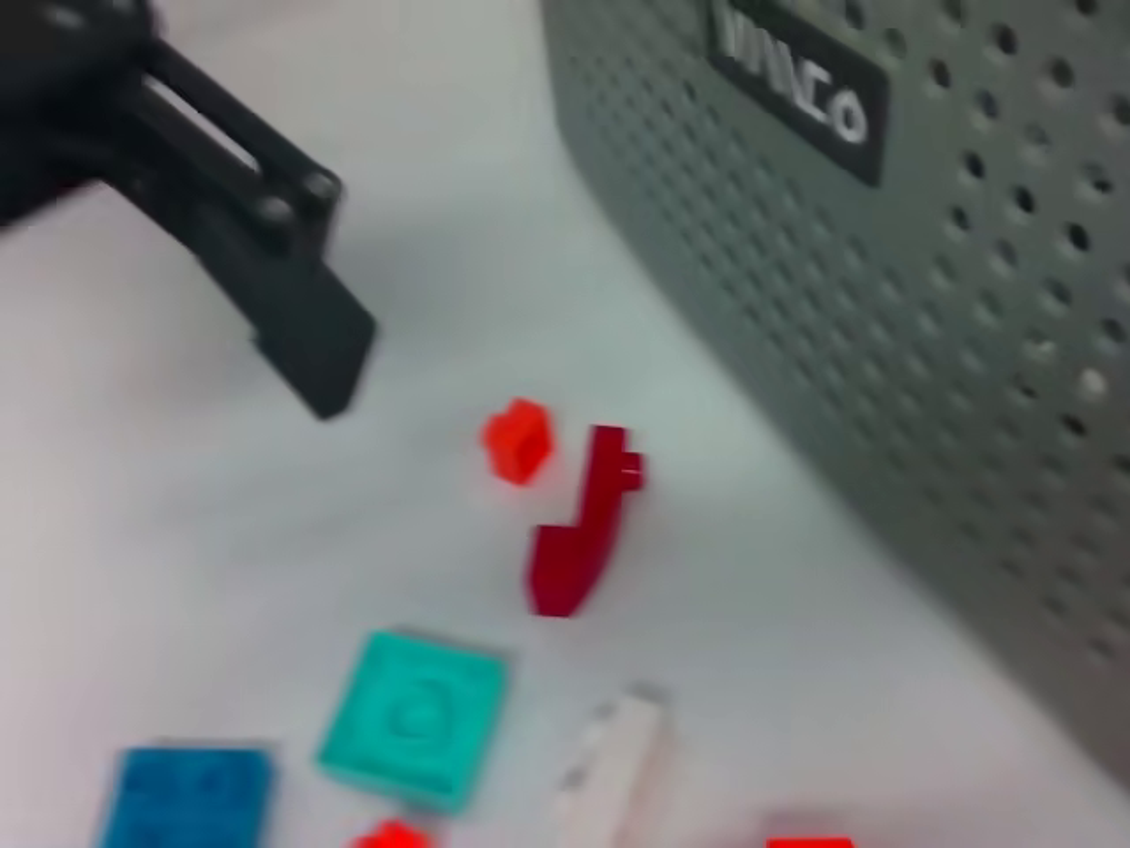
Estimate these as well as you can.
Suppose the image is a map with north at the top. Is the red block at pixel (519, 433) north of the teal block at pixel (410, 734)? Yes
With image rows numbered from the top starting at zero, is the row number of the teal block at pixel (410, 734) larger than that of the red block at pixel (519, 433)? Yes
